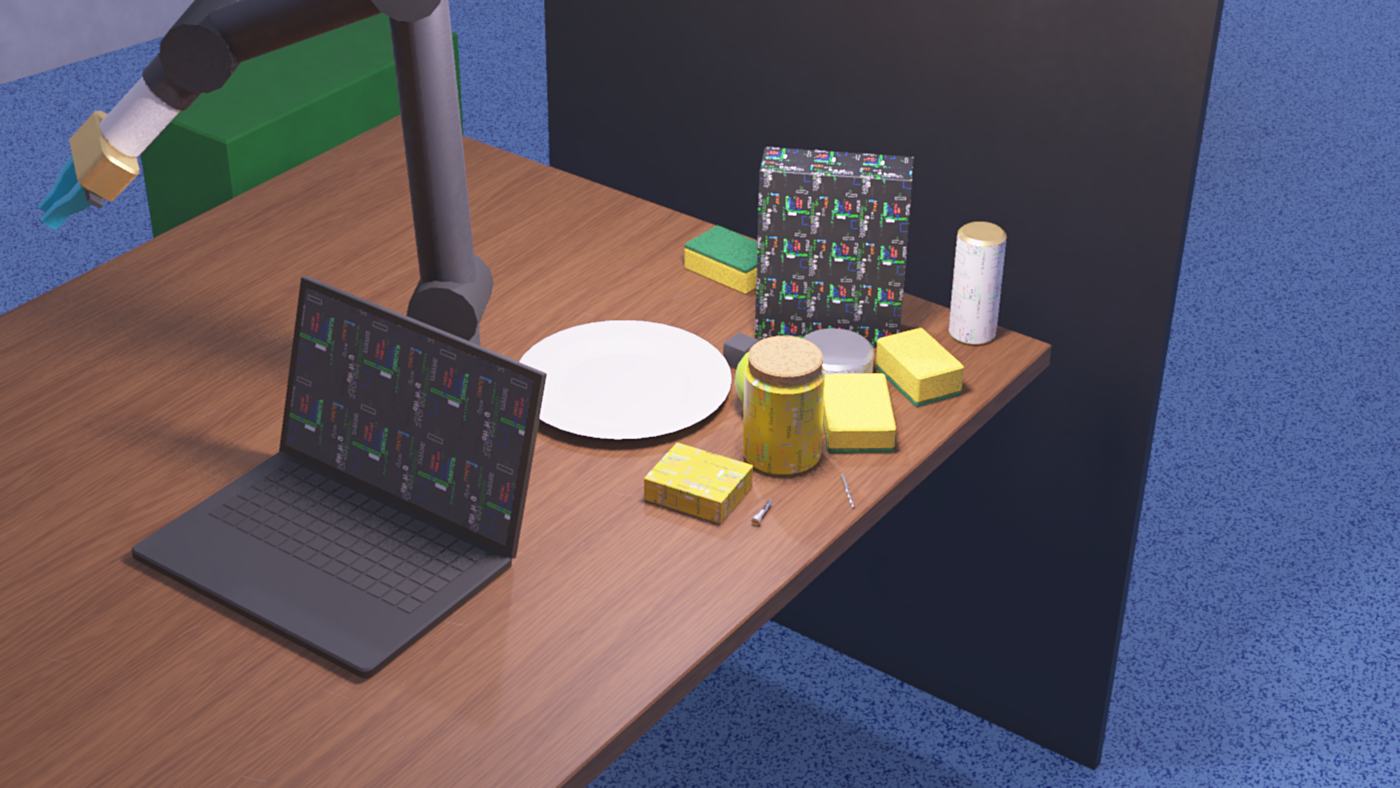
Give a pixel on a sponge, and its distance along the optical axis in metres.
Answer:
(724, 258), 2.390 metres

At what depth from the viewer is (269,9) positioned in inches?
78.43

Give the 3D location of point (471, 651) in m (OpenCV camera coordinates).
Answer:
(-0.208, 0.234, 1.846)

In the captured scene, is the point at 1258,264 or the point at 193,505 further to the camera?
the point at 1258,264

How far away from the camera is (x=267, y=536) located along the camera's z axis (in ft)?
6.451

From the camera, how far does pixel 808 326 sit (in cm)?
228.6

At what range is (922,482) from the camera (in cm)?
295.6

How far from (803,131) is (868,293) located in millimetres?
601

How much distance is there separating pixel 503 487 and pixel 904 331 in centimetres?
59.5

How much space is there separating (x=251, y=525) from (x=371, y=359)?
0.199 m

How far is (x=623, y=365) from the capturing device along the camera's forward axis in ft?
7.371

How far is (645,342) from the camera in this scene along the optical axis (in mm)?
2276

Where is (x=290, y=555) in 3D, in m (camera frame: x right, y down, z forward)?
(-0.392, 0.155, 1.942)

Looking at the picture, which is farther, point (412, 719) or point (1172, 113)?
point (1172, 113)

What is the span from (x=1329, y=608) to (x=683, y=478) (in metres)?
1.696

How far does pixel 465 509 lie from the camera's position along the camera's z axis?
1964mm

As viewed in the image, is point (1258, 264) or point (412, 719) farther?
point (1258, 264)

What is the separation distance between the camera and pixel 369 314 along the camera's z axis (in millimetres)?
1988
